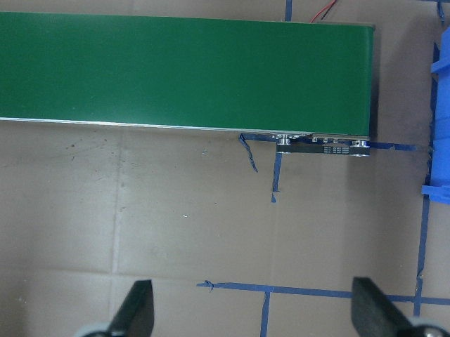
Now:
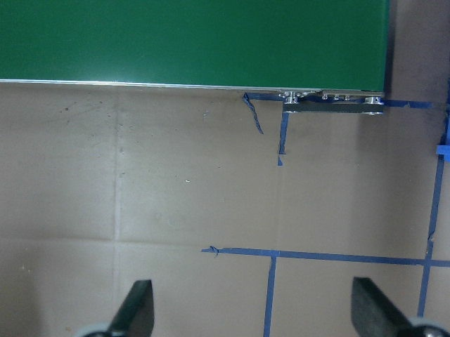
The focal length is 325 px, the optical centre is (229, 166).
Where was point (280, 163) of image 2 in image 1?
[273, 200]
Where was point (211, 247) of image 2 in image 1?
[206, 281]
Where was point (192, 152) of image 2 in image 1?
[190, 188]
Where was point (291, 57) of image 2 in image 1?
[283, 104]
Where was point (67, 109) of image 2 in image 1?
[73, 145]
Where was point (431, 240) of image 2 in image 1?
[420, 277]
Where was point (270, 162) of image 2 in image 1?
[264, 199]
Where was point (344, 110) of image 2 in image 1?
[333, 152]
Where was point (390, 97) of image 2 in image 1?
[376, 140]
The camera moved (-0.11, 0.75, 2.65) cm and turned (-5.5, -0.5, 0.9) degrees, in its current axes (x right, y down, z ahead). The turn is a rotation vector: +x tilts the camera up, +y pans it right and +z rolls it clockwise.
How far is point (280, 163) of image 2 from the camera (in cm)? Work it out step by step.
Same point in image 1: (273, 200)
Lens distortion: small
With the camera's turn undone = (273, 200) rotated by (5.5, 0.5, -0.9) degrees = (276, 168)
Disparity in y = 168 - 163 = 5 px, too small to triangulate
Depth by eye ~ 49.5 cm
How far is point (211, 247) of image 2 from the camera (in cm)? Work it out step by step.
Same point in image 1: (206, 281)
Lens distortion: small
With the camera's turn undone = (206, 281) rotated by (5.5, 0.5, -0.9) degrees = (211, 247)
Disparity in x = 211 - 211 = 0 px, too small to triangulate
Depth by eye ~ 51.2 cm
